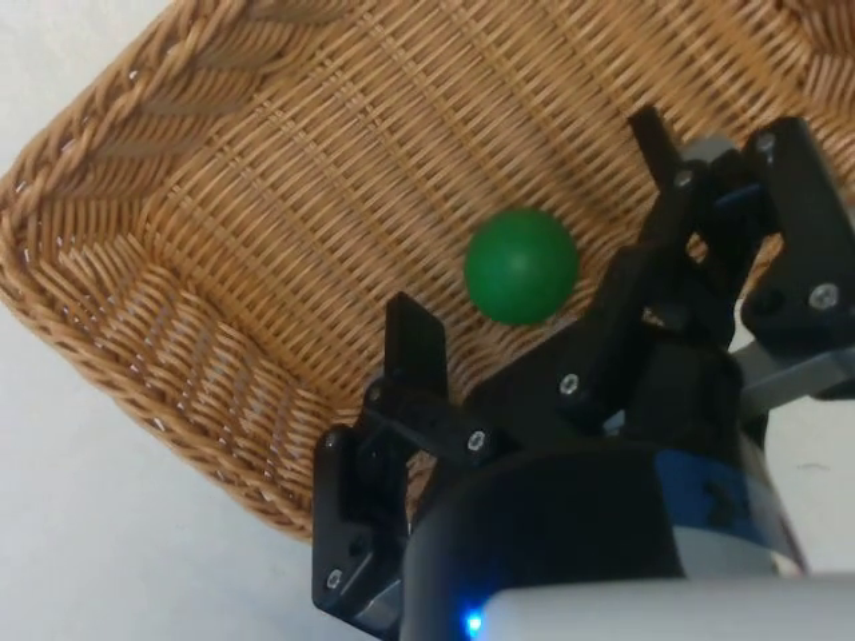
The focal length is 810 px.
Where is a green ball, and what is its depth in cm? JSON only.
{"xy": [521, 270], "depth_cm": 30.4}
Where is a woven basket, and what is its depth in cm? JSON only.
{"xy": [281, 163], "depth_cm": 31.6}
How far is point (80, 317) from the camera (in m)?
0.301
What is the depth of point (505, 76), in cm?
29.8
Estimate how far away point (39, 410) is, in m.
0.385
